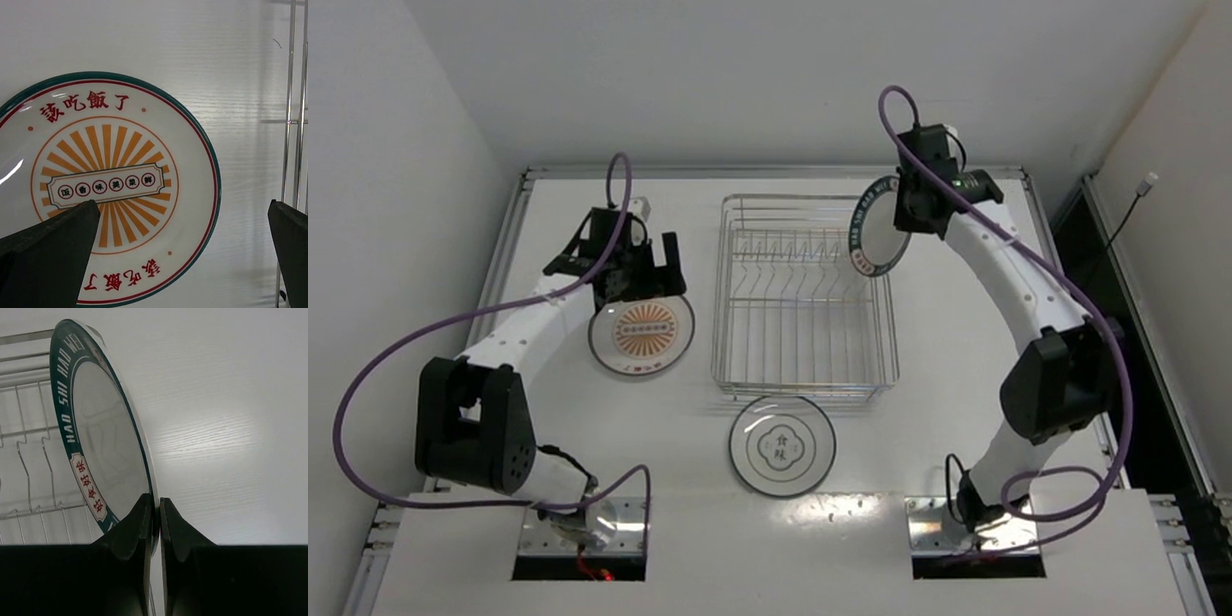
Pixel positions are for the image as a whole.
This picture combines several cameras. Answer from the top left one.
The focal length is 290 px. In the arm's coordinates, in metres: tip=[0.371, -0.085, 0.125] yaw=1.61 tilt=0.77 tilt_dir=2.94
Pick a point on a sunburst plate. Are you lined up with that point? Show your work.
Sunburst plate: at (97, 186)
Where the gripper would land if it went straight down: (158, 175)
Offset right in the image ~ -0.052 m
Offset up in the image ~ -0.009 m
Image right, in the arm's axes = (cos(yaw), sin(yaw)) = (cos(1.61), sin(1.61)) = (-0.039, 0.999)
Image up, in the arm's axes = (-sin(yaw), cos(yaw)) = (-0.999, -0.039)
Move = offset right * image right + offset up * image up = -0.052 * (-0.039, 0.999) + (-0.009) * (-0.999, -0.039) = (0.011, -0.052) m
New position = tip + move = (0.371, -0.085) + (0.011, -0.052) = (0.382, -0.137) m
Length of the move = sqrt(0.011**2 + (-0.052)**2) = 0.053 m
Lined up (within 0.02 m)? 0.053 >= 0.02, so no
